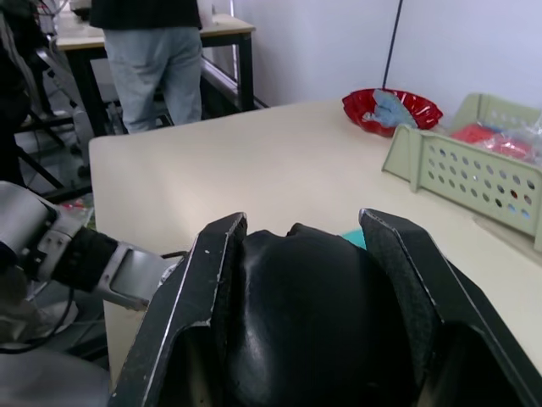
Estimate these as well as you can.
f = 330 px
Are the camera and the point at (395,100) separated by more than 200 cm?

Nope

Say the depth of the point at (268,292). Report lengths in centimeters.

7.0 cm

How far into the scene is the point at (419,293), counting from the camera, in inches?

2.5 in

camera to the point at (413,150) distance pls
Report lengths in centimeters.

55.0 cm

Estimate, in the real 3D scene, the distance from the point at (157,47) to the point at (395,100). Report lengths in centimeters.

79.0 cm

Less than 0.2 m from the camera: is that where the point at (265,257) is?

Yep

